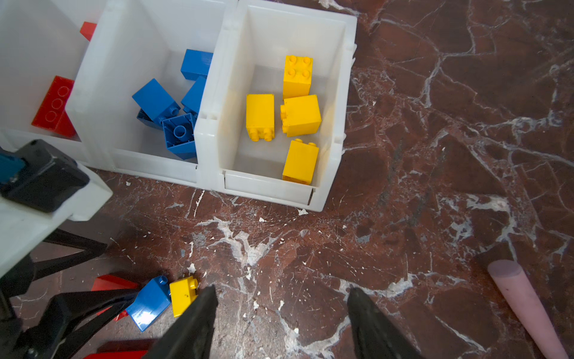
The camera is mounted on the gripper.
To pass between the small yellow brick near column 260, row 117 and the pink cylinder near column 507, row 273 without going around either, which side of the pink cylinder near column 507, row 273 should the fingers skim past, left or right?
Left.
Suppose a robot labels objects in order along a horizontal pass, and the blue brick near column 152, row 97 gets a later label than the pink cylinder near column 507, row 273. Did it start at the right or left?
Right.
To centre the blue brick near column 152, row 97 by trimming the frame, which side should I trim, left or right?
Right.
